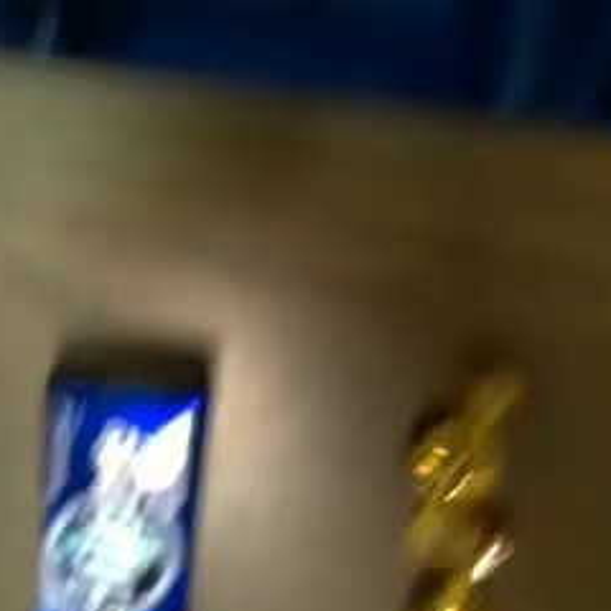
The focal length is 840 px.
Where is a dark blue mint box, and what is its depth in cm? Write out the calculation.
Pixel: (126, 428)
Edge pixels: (45, 529), (192, 541)
Apparent size = √((192 − 45)² + (541 − 529)²) = 147 px
Actual size ≈ 3.4 cm
Distance = focal length × actual size ÷ apparent size = 840 × 3.4 ÷ 147 = 19.4 cm
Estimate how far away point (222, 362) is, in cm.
21.0
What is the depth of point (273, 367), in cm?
21.1
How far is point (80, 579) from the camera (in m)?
0.192
